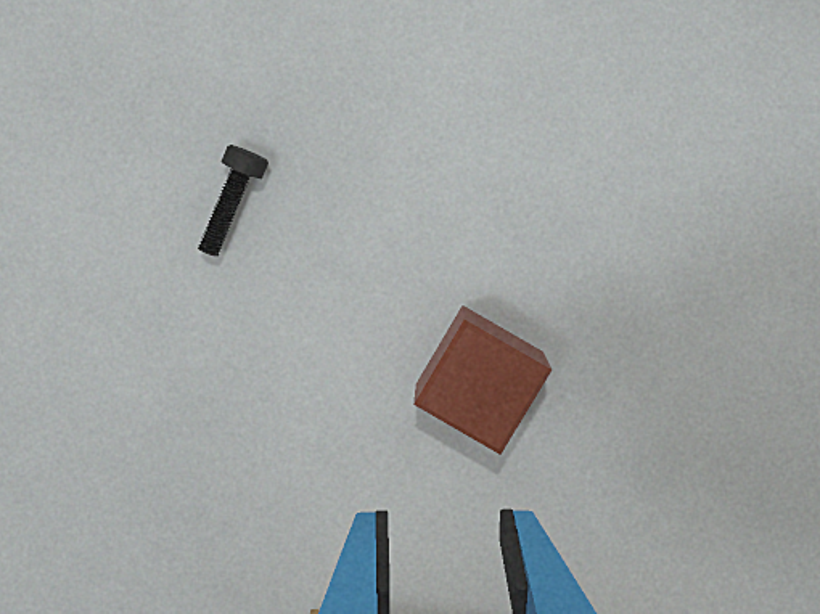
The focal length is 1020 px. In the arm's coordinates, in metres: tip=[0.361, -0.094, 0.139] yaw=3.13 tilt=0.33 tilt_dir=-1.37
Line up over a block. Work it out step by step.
Block: pixel (481, 380)
Where the gripper would land: (443, 364)
Error right in the picture ≈ 0.009 m
Error up in the picture ≈ -0.003 m
Picture right, in the arm's axes = (cos(yaw), sin(yaw)) = (cos(3.13), sin(3.13)) = (-1.000, 0.012)
Picture up, in the arm's axes = (-sin(yaw), cos(yaw)) = (-0.012, -1.000)
Move = error right * picture right + error up * picture up = 0.009 * (-1.000, 0.012) + (-0.003) * (-0.012, -1.000) = (-0.009, 0.003) m
Goal = tip + move = (0.361, -0.094) + (-0.009, 0.003) = (0.352, -0.091) m
Length of the move = sqrt((-0.009)^2 + 0.003^2) = 0.009 m
Lined up already (within 0.02 m)? 0.009 < 0.02, so yes
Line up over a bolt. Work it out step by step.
Bolt: pixel (230, 195)
Where the gripper would land: (443, 364)
Error right in the picture ≈ -0.054 m
Error up in the picture ≈ 0.040 m
Picture right, in the arm's axes = (cos(yaw), sin(yaw)) = (cos(3.13), sin(3.13)) = (-1.000, 0.012)
Picture up, in the arm's axes = (-sin(yaw), cos(yaw)) = (-0.012, -1.000)
Move = error right * picture right + error up * picture up = -0.054 * (-1.000, 0.012) + 0.040 * (-0.012, -1.000) = (0.054, -0.041) m
Goal = tip + move = (0.361, -0.094) + (0.054, -0.041) = (0.415, -0.135) m
Length of the move = sqrt(0.054^2 + (-0.041)^2) = 0.068 m
Lined up already (within 0.02 m)? 0.068 >= 0.02, so no
